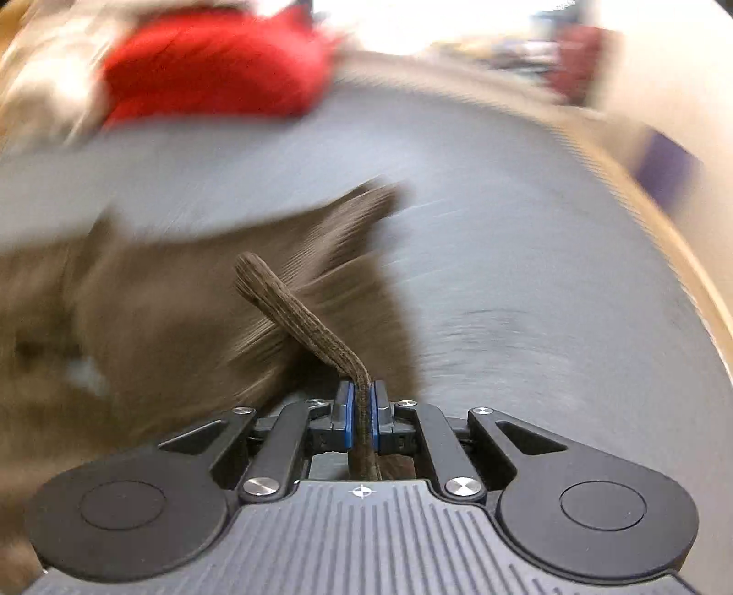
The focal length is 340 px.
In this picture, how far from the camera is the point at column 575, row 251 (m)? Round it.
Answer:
The depth is 0.46 metres.
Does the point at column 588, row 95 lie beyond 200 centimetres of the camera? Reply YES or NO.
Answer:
NO.
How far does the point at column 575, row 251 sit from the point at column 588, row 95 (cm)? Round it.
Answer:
103 centimetres or so.
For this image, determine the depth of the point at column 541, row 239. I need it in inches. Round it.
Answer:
Estimated at 18 inches.
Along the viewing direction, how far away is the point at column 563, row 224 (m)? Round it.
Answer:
Roughly 0.51 metres from the viewpoint.
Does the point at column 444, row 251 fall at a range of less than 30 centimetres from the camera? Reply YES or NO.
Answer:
NO.
